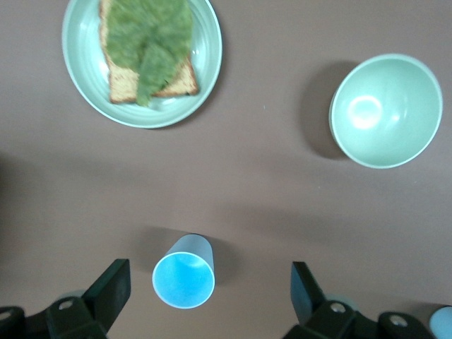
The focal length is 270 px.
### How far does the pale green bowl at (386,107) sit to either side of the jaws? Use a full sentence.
I need to move sideways to line up with the pale green bowl at (386,107), and the move is 226 mm right.

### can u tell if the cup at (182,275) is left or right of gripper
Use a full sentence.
To line up with the cup at (182,275), the gripper must shift left.

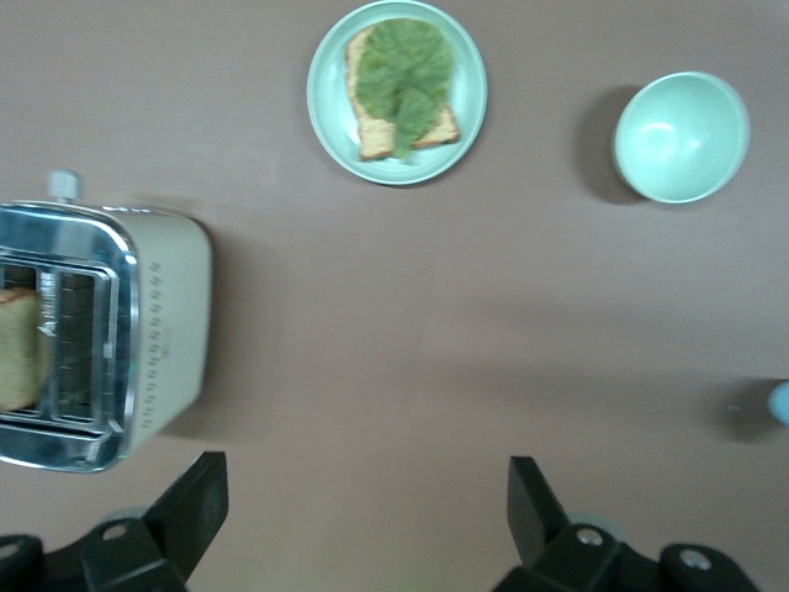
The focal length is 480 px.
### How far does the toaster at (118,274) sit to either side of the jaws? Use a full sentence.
I need to move sideways to line up with the toaster at (118,274), and the move is 237 mm left.

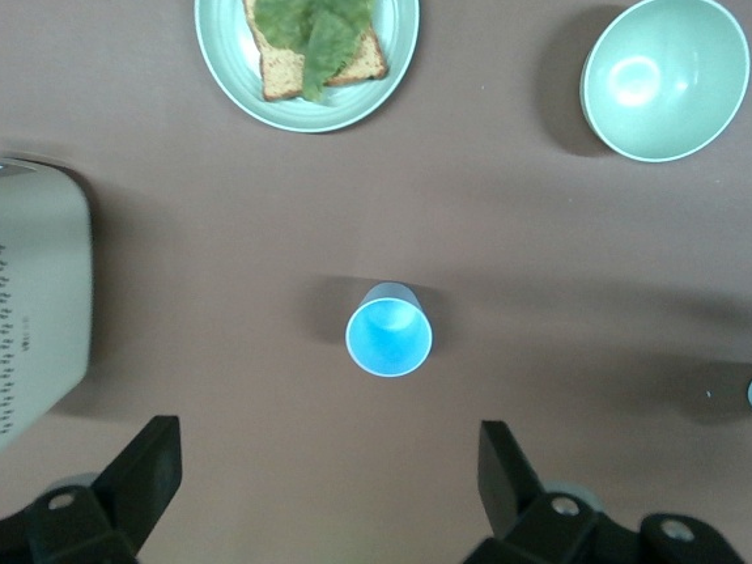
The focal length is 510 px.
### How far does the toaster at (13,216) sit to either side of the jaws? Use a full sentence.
I need to move sideways to line up with the toaster at (13,216), and the move is 273 mm left.

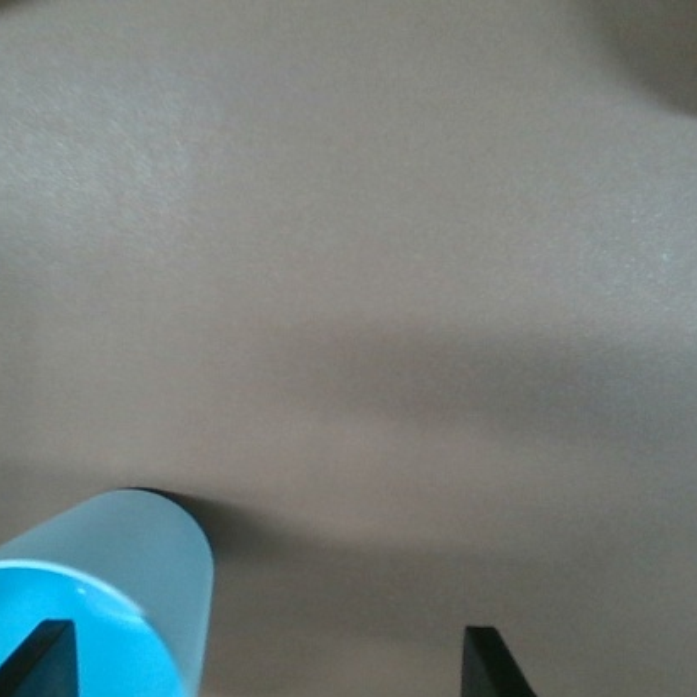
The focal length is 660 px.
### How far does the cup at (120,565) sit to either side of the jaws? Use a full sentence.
I need to move sideways to line up with the cup at (120,565), and the move is 38 mm left.

